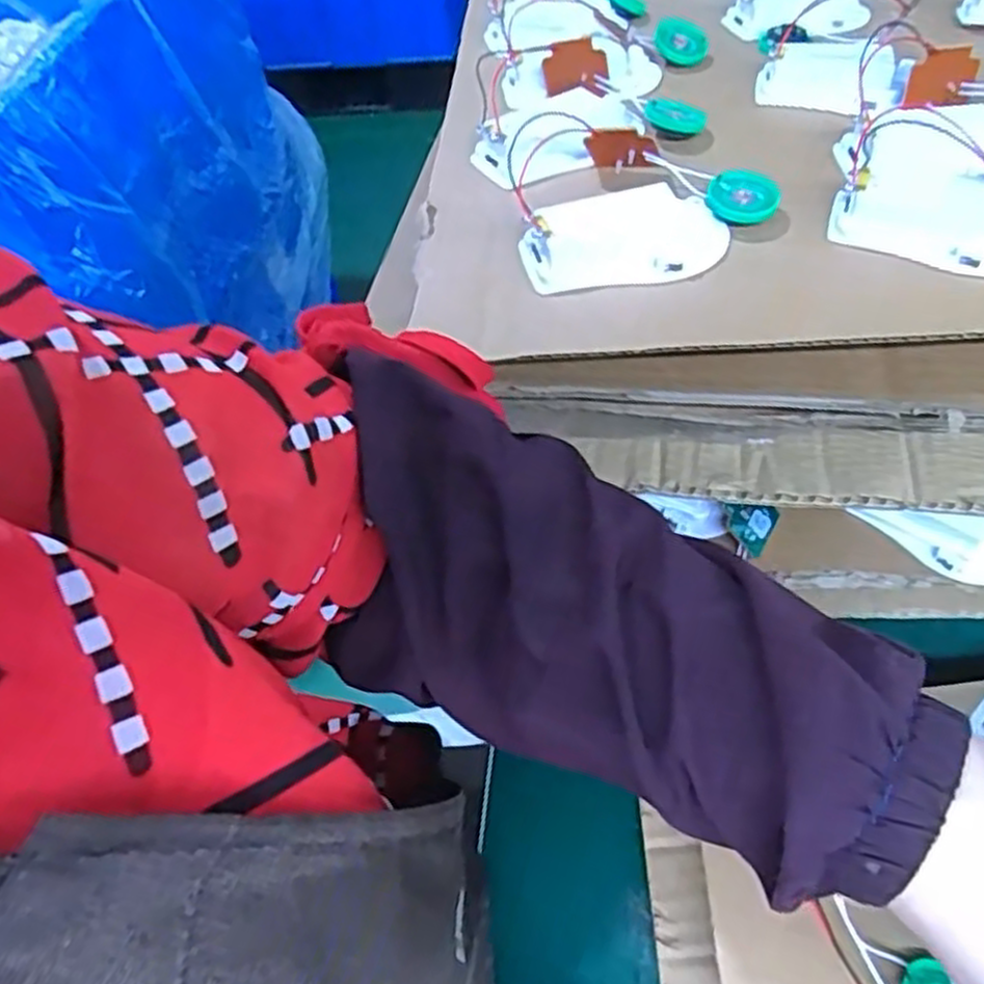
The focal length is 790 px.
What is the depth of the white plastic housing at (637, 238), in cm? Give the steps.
Edge pixels: (523, 267), (725, 224)
Actual span: about 7.9 cm
Span in the image = sqrt((725 - 523)^2 + (267 - 224)^2) = 207 px
Distance = focal length * actual span / span in the image = 790 * 7.9 / 207 = 30.1 cm
